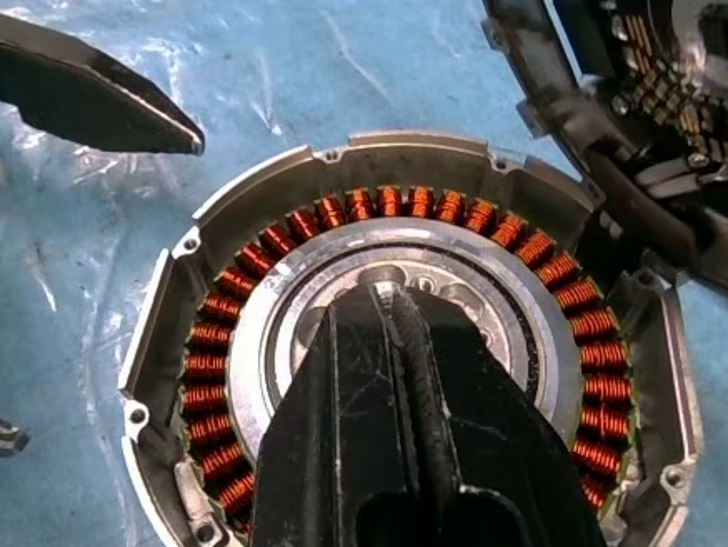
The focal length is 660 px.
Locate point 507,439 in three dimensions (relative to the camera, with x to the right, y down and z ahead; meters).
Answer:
(0.014, 0.016, 0.065)

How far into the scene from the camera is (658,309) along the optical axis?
0.380 ft

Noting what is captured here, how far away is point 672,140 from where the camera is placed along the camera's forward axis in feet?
0.33

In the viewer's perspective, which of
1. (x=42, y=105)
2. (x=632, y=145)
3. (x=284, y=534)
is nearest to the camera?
(x=284, y=534)

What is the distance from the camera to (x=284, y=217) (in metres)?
0.14

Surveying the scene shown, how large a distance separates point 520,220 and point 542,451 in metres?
0.07

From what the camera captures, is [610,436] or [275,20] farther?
[275,20]

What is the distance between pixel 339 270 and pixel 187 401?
36mm

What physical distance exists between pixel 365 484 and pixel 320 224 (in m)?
0.08

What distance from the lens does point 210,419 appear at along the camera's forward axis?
11.1 cm

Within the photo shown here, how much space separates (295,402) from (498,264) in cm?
6.2

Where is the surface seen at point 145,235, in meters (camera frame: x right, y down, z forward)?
(-0.058, -0.010, 0.170)

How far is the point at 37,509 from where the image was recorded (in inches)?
5.24

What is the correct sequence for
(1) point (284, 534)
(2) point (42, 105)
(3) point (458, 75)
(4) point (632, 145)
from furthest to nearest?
(3) point (458, 75), (2) point (42, 105), (4) point (632, 145), (1) point (284, 534)

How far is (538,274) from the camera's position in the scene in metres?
0.12

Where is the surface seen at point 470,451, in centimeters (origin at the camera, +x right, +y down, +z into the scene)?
(1.0, 1.7, 6.3)

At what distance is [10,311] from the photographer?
0.16 meters

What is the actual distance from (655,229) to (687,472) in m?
0.04

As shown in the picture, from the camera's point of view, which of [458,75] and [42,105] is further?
[458,75]

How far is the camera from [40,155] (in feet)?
0.61

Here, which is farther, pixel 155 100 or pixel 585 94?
pixel 155 100

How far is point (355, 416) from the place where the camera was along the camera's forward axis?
6.9cm

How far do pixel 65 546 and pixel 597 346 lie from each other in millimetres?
109
